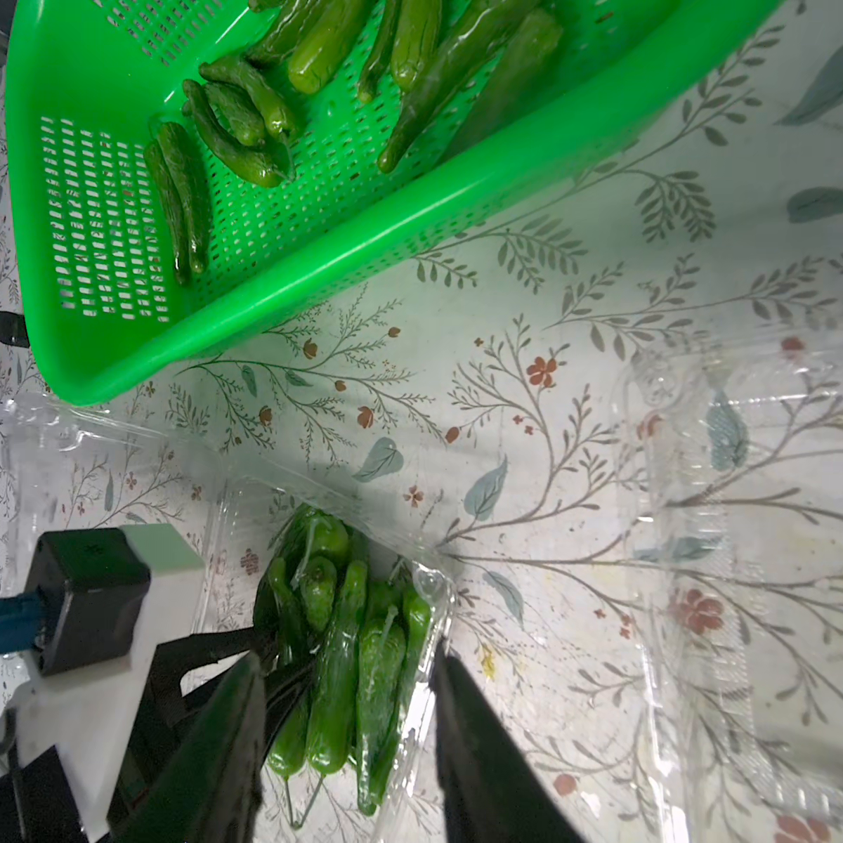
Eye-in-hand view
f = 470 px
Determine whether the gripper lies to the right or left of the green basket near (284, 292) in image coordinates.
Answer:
right
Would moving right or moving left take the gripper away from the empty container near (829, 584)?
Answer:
left
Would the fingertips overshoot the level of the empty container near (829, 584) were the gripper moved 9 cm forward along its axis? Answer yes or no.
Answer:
yes
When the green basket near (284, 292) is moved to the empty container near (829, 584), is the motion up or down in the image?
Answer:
down
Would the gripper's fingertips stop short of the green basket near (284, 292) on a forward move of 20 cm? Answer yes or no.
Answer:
no
